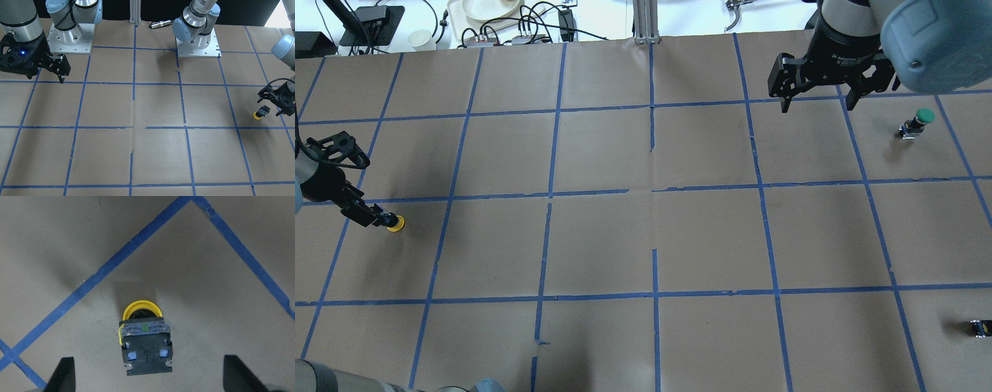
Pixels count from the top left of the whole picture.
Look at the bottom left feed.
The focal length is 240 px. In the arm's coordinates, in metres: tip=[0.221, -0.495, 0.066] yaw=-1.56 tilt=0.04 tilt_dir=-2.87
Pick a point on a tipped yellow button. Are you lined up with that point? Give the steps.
Tipped yellow button: pixel (144, 338)
Where the gripper would land: (145, 353)
Offset right in the picture ≈ -0.002 m
Offset up in the picture ≈ 0.011 m
Picture right, in the arm's axes = (cos(yaw), sin(yaw)) = (cos(-1.56), sin(-1.56)) = (0.011, -1.000)
Picture up, in the arm's axes = (-sin(yaw), cos(yaw)) = (1.000, 0.011)
Move = offset right × picture right + offset up × picture up = -0.002 × (0.011, -1.000) + 0.011 × (1.000, 0.011) = (0.011, 0.002) m
Target = tip + move = (0.221, -0.495) + (0.011, 0.002) = (0.232, -0.493) m
Distance to move = √(0.011² + 0.002²) = 0.011 m
Lined up (within 0.02 m)? 0.011 < 0.02, so yes
